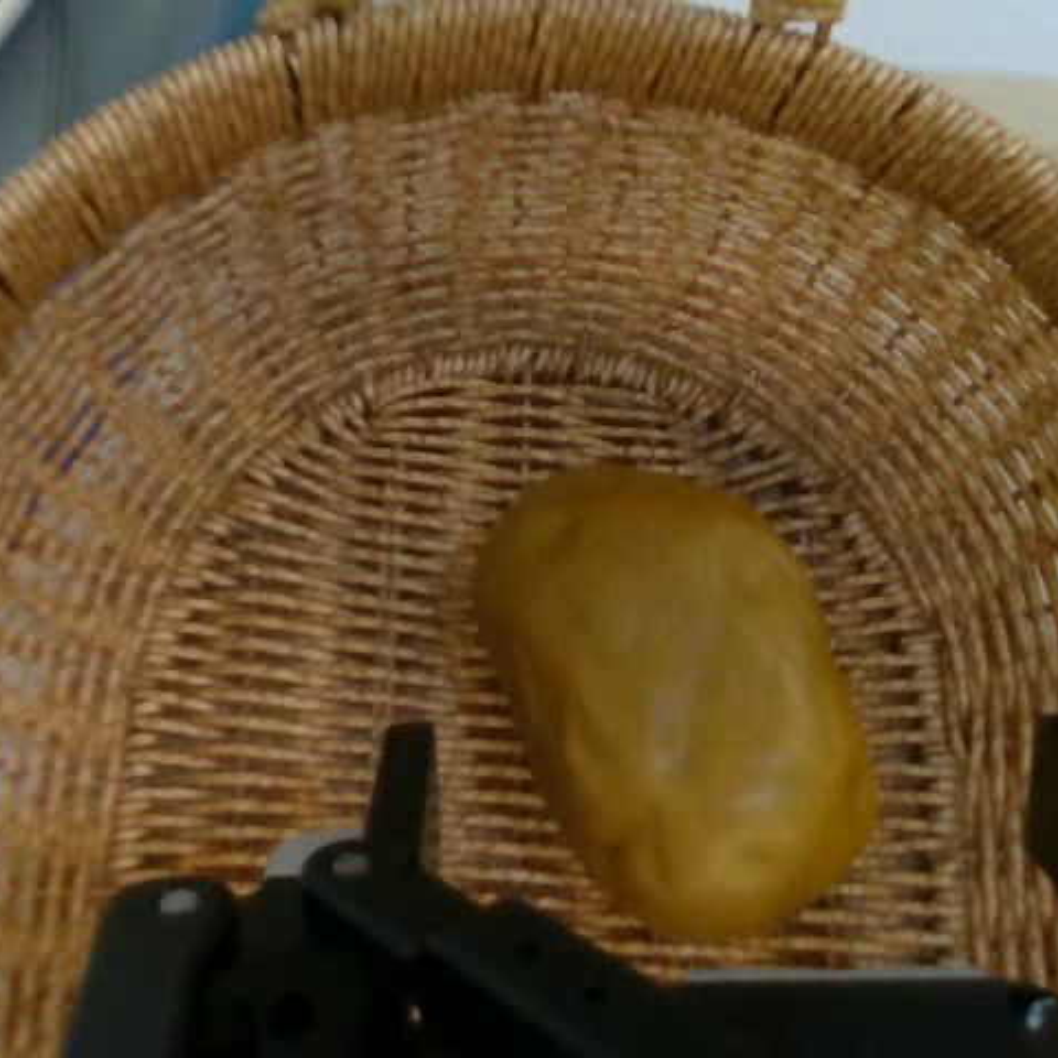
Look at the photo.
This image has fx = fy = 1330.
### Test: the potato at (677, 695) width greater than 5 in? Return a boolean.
False

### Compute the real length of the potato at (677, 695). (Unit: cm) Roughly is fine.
9

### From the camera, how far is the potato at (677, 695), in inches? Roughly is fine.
9

